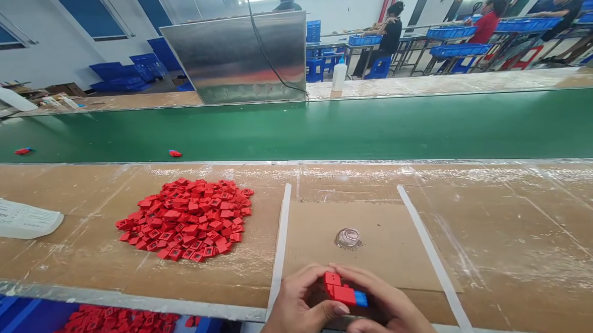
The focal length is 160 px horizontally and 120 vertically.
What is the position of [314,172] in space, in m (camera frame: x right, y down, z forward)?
(0.050, 0.025, 0.455)

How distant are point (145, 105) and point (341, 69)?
124.5 cm

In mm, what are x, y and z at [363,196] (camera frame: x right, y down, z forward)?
(158, 97, 389)

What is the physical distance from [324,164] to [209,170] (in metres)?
0.355

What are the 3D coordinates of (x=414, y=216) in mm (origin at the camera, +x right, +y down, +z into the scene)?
(246, 141, 345)

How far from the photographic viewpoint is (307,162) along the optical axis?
0.493 metres

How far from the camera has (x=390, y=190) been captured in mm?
404

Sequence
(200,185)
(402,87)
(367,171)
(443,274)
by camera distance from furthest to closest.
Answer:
1. (402,87)
2. (367,171)
3. (200,185)
4. (443,274)

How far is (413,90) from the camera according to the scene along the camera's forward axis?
0.949m

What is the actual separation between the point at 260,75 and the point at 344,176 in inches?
36.94

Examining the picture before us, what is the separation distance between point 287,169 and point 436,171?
1.311ft

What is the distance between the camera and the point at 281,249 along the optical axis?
0.962ft

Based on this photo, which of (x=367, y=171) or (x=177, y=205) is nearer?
(x=177, y=205)

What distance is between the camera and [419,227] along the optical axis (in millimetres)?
327

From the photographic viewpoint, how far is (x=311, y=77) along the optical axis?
3.325 meters

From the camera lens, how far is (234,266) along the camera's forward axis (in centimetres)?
27.4

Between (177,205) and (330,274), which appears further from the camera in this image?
(177,205)

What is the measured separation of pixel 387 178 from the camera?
432 mm

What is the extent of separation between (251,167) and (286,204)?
197 millimetres

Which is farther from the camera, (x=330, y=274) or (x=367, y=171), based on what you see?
(x=367, y=171)

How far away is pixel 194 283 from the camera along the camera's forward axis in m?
0.254

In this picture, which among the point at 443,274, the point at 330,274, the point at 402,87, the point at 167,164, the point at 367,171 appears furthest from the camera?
the point at 402,87

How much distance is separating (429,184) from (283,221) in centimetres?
37.7
